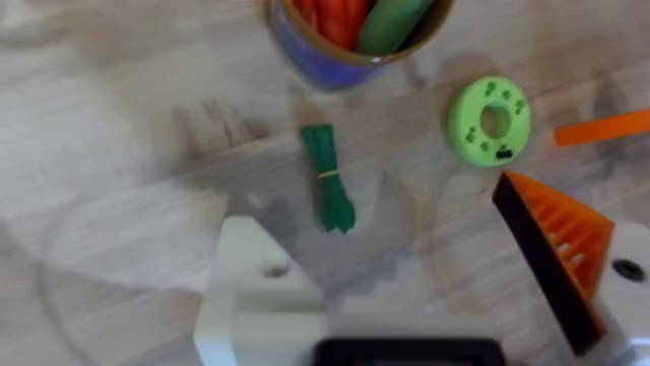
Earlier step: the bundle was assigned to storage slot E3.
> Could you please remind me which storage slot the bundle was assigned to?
Slot E3.
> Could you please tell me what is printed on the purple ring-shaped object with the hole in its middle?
The ring is actually light green, with dark green marks.
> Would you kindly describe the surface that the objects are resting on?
They are resting on a pale surface with a wood-grain look.
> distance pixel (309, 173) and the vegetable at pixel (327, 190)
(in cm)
2.5
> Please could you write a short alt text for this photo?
A robot gripper's view of a tied green bundle, a ring and a container of colourful items on a pale surface.
